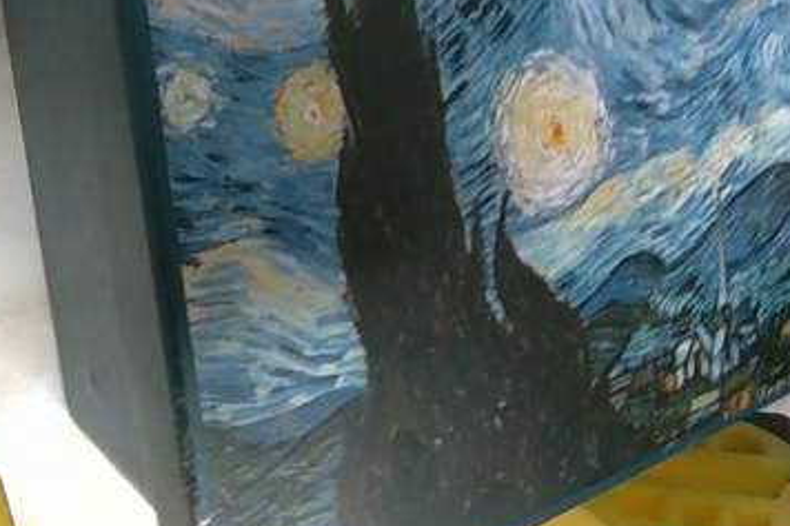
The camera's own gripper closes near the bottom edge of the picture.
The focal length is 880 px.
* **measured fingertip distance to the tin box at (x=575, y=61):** 7.0 centimeters.
